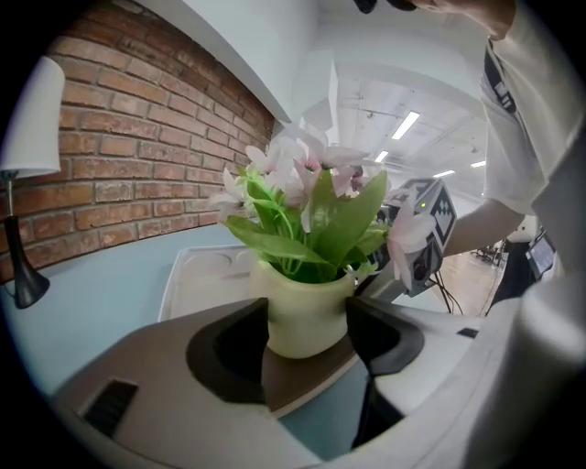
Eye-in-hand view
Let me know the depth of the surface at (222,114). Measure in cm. 41.8 cm.
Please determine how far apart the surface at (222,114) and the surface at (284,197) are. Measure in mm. 635 mm.
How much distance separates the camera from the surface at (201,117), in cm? 34.6 cm.
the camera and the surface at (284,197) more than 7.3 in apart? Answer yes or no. No.
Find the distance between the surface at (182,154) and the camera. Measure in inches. 13.3 in.
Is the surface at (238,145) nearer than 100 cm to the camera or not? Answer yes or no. Yes.
